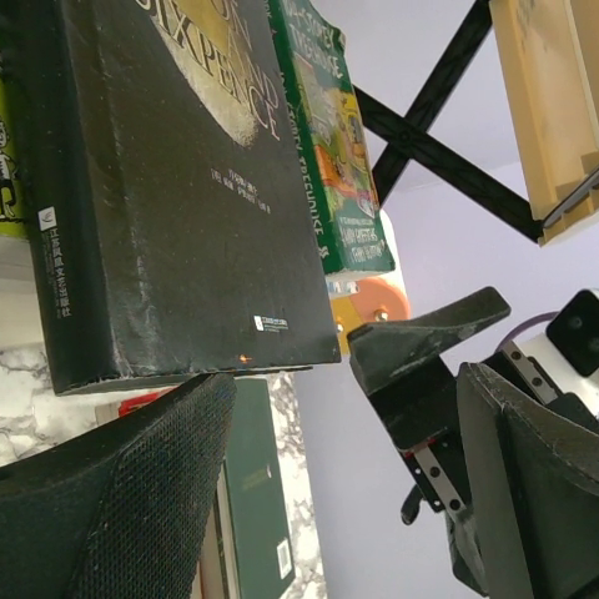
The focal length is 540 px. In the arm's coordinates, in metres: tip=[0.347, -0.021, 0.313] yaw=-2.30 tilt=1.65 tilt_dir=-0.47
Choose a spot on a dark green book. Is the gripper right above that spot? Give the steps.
Dark green book: at (253, 471)
Where the gripper would land: (258, 393)
Gap right in the picture ≈ 0.285 m
Gap up in the picture ≈ 0.229 m (as if seen from straight overhead; perspective puts the point's pixel below the landing spot)
Picture right, in the arm's axes = (cos(yaw), sin(yaw)) = (cos(-2.30), sin(-2.30)) = (-0.666, -0.746)
Picture up, in the arm's axes = (-sin(yaw), cos(yaw)) = (0.746, -0.666)
Move = gap right × picture right + gap up × picture up = 0.285 × (-0.666, -0.746) + 0.229 × (0.746, -0.666) = (-0.019, -0.365) m
Target = tip + move = (0.347, -0.021) + (-0.019, -0.365) = (0.328, -0.386) m
Length of the move = √((-0.019)² + (-0.365)²) = 0.365 m
Lined up (within 0.02 m)? 0.365 ≥ 0.02, so no
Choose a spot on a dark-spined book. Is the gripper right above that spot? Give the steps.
Dark-spined book: at (180, 277)
Where the gripper would land: (258, 393)
Gap right in the picture ≈ -0.043 m
Gap up in the picture ≈ -0.004 m
Picture right, in the arm's axes = (cos(yaw), sin(yaw)) = (cos(-2.30), sin(-2.30)) = (-0.666, -0.746)
Picture up, in the arm's axes = (-sin(yaw), cos(yaw)) = (0.746, -0.666)
Move = gap right × picture right + gap up × picture up = -0.043 × (-0.666, -0.746) + (-0.004) × (0.746, -0.666) = (0.026, 0.035) m
Target = tip + move = (0.347, -0.021) + (0.026, 0.035) = (0.373, 0.014) m
Length of the move = √(0.026² + 0.035²) = 0.044 m
Lined up (within 0.02 m)? 0.044 ≥ 0.02, so no
